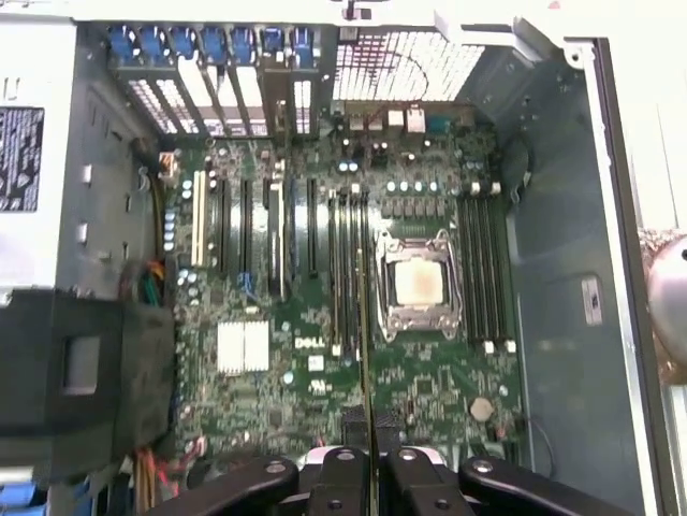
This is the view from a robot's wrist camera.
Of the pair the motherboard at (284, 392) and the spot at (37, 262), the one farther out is the motherboard at (284, 392).
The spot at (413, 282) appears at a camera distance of 0.39 m.
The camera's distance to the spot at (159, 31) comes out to 0.28 m.
